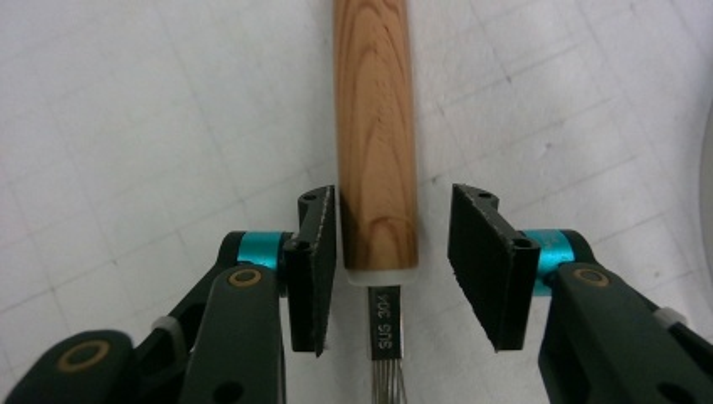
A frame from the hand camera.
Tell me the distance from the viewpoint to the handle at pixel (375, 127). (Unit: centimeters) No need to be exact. 10
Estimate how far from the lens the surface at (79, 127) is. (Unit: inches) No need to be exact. 5
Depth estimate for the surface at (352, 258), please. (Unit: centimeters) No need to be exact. 9
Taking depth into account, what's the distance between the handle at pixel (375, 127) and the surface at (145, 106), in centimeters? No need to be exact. 8
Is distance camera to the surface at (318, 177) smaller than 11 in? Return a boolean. True
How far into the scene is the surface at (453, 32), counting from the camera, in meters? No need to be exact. 0.11
